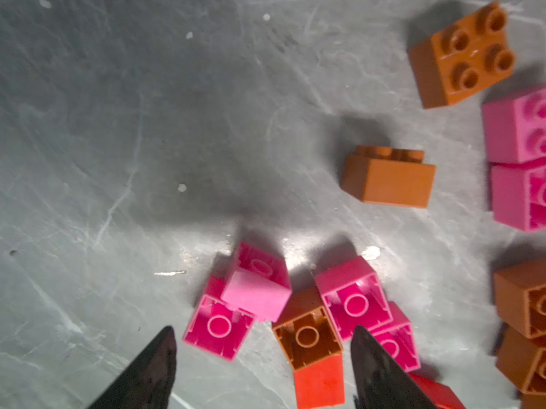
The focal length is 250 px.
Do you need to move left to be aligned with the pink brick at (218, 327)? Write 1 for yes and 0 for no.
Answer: 1
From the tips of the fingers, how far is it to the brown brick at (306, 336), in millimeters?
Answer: 62
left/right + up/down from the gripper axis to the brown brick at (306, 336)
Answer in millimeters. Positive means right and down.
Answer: (22, 47)
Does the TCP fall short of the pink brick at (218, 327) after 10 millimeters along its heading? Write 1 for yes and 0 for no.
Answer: 1
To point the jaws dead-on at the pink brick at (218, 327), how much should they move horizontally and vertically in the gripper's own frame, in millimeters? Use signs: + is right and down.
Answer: (-29, 37)
